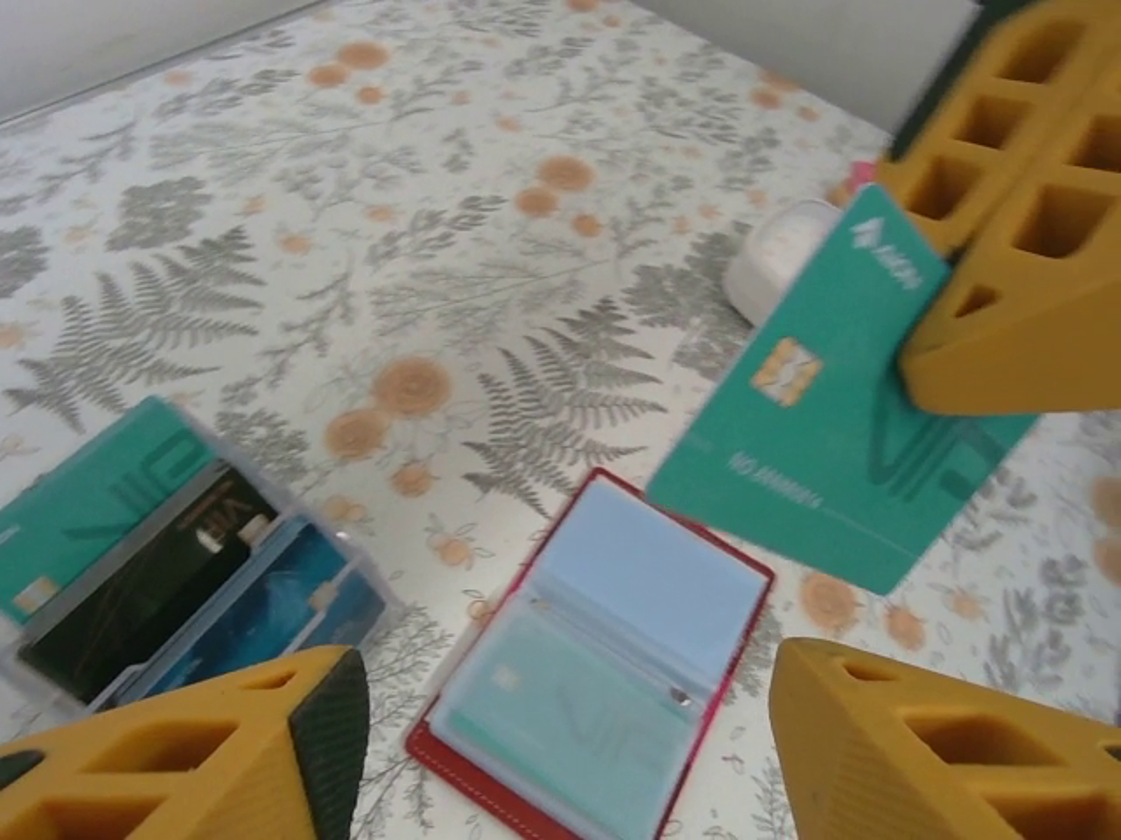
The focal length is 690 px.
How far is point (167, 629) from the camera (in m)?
0.248
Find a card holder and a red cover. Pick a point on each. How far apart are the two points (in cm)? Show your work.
Card holder: at (550, 707), depth ≈ 28.2 cm
Red cover: at (426, 748), depth ≈ 27.1 cm
Gap in the image plane ≈ 5.1 cm
Depth gap = 28.2 - 27.1 = 1.1 cm
Straight-line distance = √(gap in the image plane² + depth gap²) = √(5.1² + 1.1²) = 5.2 cm
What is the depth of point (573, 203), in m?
0.476
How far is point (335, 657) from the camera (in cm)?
8.6
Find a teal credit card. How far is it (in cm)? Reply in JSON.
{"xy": [811, 459], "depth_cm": 11.4}
